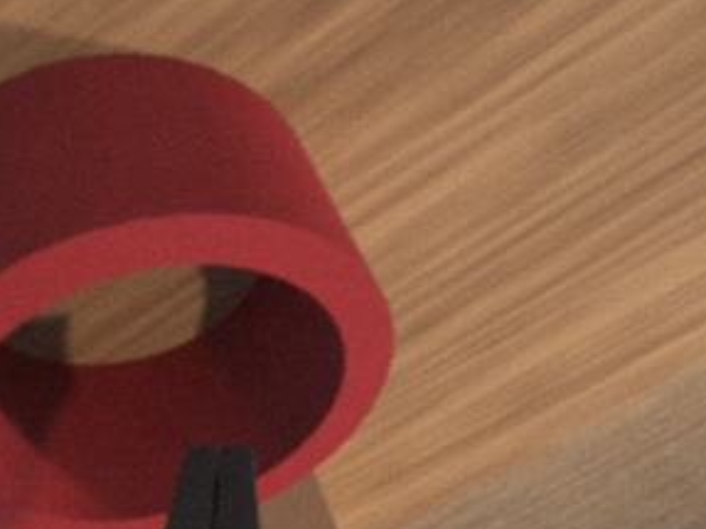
Figure out whether pixel column 680, row 171 or pixel column 429, row 525 is nearer the camera.
a: pixel column 429, row 525
b: pixel column 680, row 171
Answer: b: pixel column 680, row 171
Quick one: depth of pixel column 448, row 116?
a: 20.6 centimeters
b: 10.4 centimeters
Answer: a: 20.6 centimeters
what is distance of pixel column 55, row 84 to the camera
a: 27.0 centimeters
b: 46.9 centimeters
c: 9.0 centimeters
d: 15.6 centimeters
Answer: d: 15.6 centimeters
between pixel column 28, row 471 and pixel column 375, row 220 which is further from camera
a: pixel column 28, row 471
b: pixel column 375, row 220
Answer: b: pixel column 375, row 220
